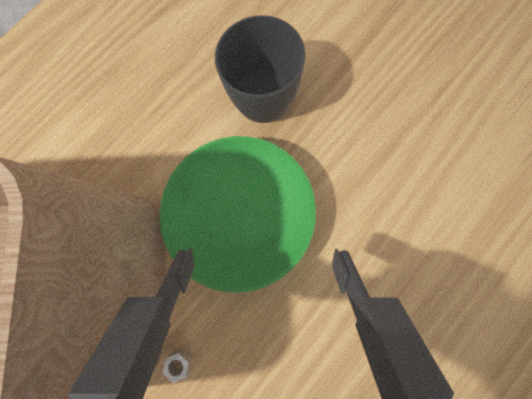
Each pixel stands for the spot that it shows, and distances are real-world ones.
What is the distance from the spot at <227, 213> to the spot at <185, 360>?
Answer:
12.3 centimetres
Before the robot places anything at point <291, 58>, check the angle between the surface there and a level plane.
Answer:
84 deg
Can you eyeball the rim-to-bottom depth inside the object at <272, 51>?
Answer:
5.0 centimetres
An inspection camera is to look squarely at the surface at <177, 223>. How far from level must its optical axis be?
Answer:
47 deg
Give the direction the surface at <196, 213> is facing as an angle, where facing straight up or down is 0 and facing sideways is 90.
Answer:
19 deg
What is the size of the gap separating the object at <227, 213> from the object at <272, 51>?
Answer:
2.0 centimetres
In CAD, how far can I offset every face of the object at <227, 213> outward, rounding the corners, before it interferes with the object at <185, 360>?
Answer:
6.2 centimetres
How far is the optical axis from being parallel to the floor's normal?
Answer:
9 deg
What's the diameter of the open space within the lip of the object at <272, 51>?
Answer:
6.5 centimetres
